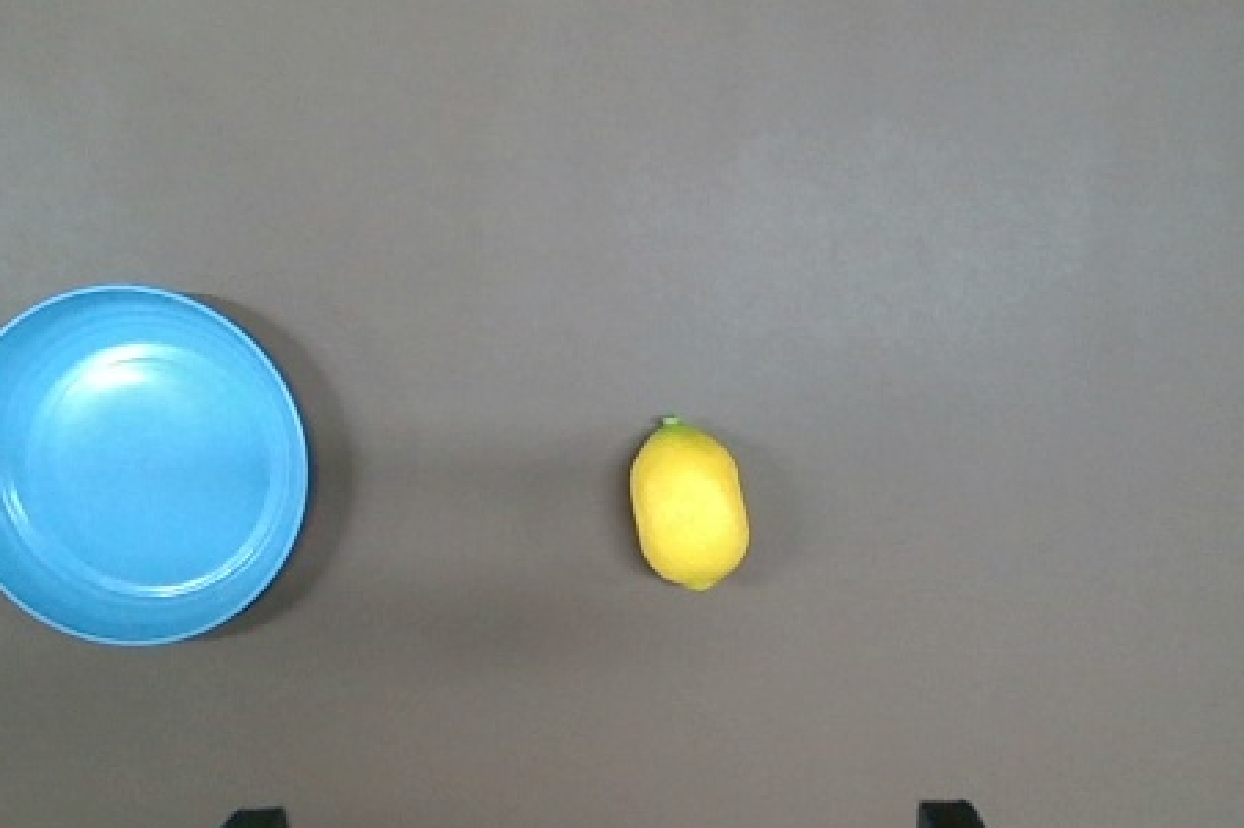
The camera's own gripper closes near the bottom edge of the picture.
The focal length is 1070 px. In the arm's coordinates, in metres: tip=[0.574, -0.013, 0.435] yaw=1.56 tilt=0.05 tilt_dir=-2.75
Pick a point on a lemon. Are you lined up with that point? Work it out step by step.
Lemon: at (686, 496)
Spot straight below the gripper: (663, 492)
Gap right in the picture: about 0.012 m
Gap up in the picture: about -0.002 m
Picture right, in the arm's axes = (cos(yaw), sin(yaw)) = (cos(1.56), sin(1.56)) = (0.011, 1.000)
Picture up, in the arm's axes = (-sin(yaw), cos(yaw)) = (-1.000, 0.011)
Move = gap right * picture right + gap up * picture up = 0.012 * (0.011, 1.000) + (-0.002) * (-1.000, 0.011) = (0.002, 0.012) m
Goal = tip + move = (0.574, -0.013) + (0.002, 0.012) = (0.576, -0.001) m
Distance to move = sqrt(0.002^2 + 0.012^2) = 0.012 m
Lined up (within 0.02 m)? 0.012 < 0.02, so yes
